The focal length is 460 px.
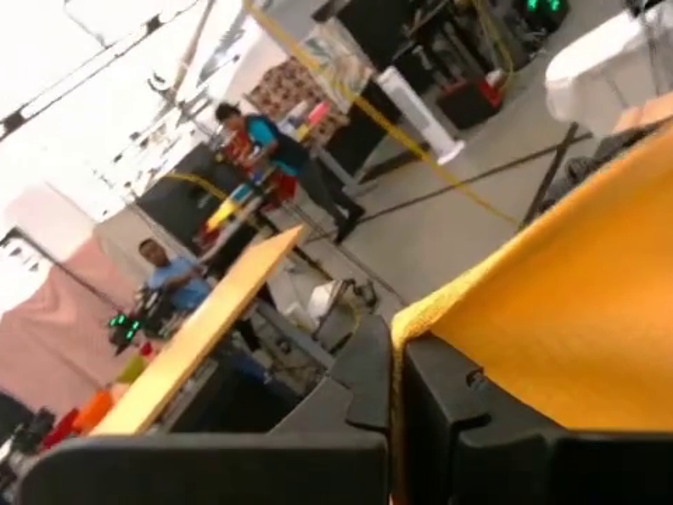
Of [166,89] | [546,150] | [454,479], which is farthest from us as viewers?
[166,89]

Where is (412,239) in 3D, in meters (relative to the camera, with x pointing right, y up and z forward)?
(0.572, 0.099, 3.366)

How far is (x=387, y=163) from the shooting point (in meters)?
5.112

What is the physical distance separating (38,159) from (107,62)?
2.866 feet

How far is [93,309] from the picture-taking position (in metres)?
3.026

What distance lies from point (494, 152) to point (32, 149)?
10.849 ft

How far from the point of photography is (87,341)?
2.991m

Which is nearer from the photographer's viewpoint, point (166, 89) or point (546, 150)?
point (546, 150)

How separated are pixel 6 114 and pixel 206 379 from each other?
7.806ft

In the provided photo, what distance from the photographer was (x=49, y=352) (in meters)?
2.899

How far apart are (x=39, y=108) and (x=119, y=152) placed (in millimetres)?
568

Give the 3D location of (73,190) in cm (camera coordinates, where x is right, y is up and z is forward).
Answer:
(-185.8, 44.2, 328.2)

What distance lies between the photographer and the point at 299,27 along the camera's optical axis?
12.474ft

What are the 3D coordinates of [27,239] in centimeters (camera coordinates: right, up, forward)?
(-206.4, 8.9, 310.4)

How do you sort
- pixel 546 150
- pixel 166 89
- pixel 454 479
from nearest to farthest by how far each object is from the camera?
pixel 454 479 < pixel 546 150 < pixel 166 89

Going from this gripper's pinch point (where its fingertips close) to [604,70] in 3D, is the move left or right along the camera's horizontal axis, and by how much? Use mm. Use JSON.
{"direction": "right", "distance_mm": 972}

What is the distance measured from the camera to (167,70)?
11.829 ft

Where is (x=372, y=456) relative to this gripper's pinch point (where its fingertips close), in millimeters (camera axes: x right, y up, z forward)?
(-12, 4, -74)

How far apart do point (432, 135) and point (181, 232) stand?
2.243m

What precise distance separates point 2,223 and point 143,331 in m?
1.229

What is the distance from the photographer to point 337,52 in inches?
152.34

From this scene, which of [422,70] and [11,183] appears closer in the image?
[11,183]

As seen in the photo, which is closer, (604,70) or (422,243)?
(604,70)

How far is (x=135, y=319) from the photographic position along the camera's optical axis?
9.573 feet

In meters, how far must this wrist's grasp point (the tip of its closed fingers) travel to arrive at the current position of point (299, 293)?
3.168

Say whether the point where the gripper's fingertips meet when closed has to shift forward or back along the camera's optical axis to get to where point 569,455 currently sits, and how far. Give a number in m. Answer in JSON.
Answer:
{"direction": "back", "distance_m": 0.074}

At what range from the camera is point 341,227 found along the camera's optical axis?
14.111ft
